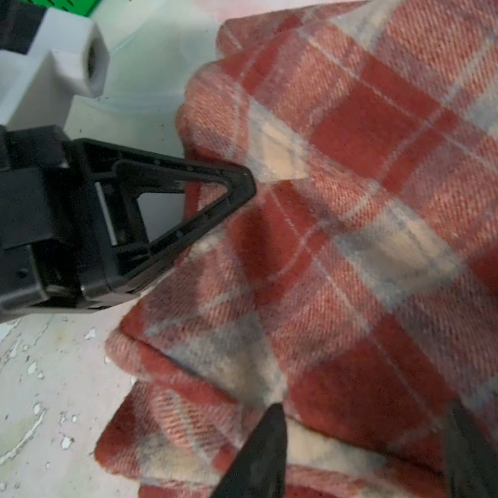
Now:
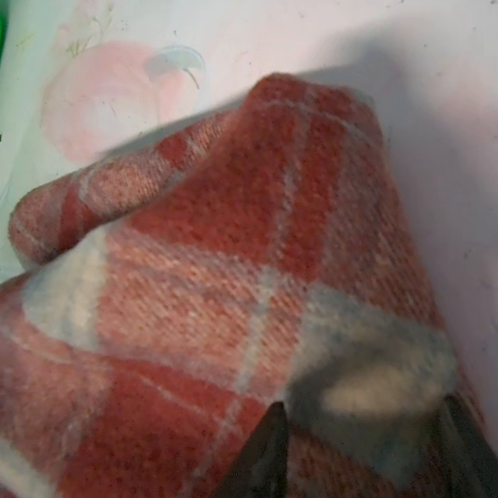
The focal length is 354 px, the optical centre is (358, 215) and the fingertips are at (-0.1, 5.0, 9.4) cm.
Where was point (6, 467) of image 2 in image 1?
[273, 130]
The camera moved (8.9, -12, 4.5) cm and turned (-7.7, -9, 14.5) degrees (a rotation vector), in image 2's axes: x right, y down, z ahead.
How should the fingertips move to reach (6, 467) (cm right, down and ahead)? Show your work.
In image 1: (273, 130)
Lens distortion: small
Corrected for the turn = (273, 130) rotated by (7.7, 9, -14.5) degrees = (303, 99)
Parallax in y = 99 − 467 = -368 px
Pixels from centre = 99 − 215 = -116 px
Depth = (focal length × move down − pixels from centre × move ahead) ÷ parallax = (354 × (-12) − (-116) × 4.5) ÷ (-368) = (-4248 − (-522)) ÷ (-368) = -3726 ÷ (-368) = 10.1 cm
Right of the camera ≈ -10.1 cm
Down from the camera ≈ 6.7 cm
From the fingertips = (right, down, depth) − fingertips = (-10.1, 6.7, 10.1) − (-0.1, 5.0, 9.4) = (-10.0, 1.7, 0.7) cm
If I closed now, would that point be between the fingertips? no
